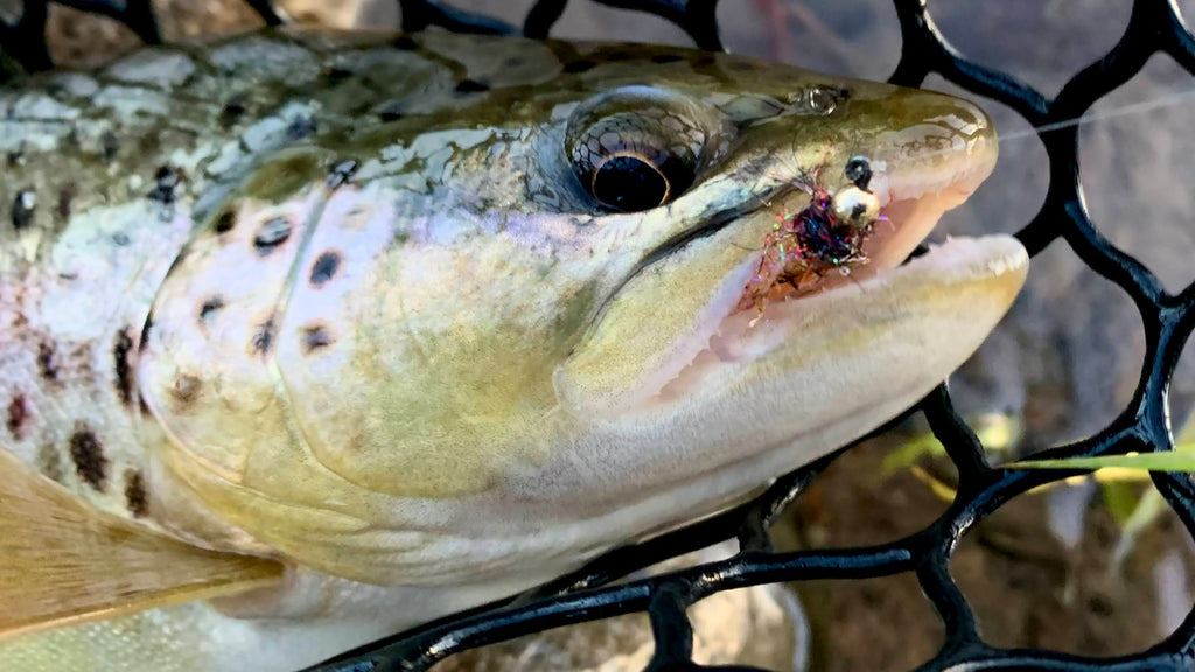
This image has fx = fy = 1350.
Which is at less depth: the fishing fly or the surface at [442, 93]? The fishing fly.
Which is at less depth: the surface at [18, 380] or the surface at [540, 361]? The surface at [540, 361].
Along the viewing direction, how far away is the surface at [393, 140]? About 13.5 centimetres from the camera.
